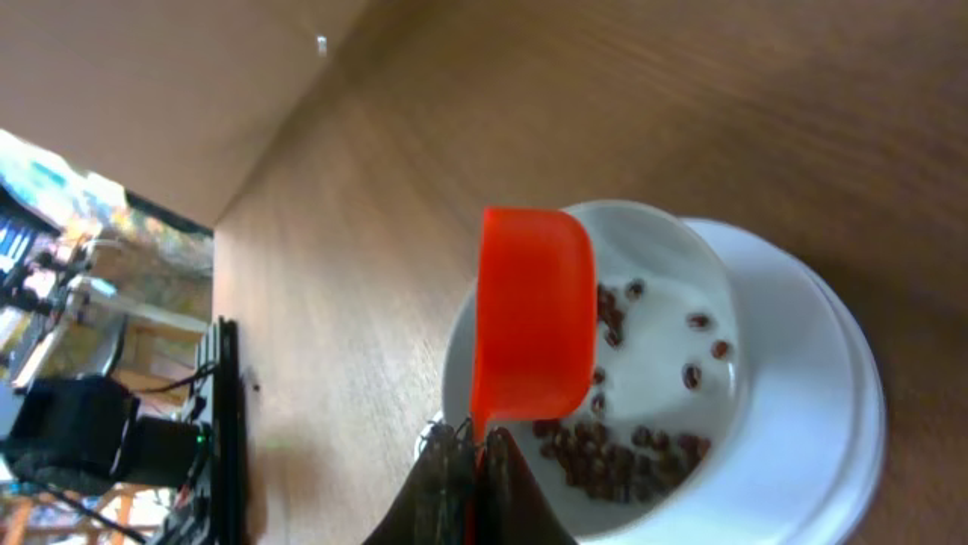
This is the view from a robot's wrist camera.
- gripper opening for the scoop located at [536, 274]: 2.3 centimeters
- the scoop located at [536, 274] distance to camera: 9.6 centimeters
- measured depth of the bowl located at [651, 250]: 19.0 centimeters
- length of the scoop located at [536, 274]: 4.3 centimeters
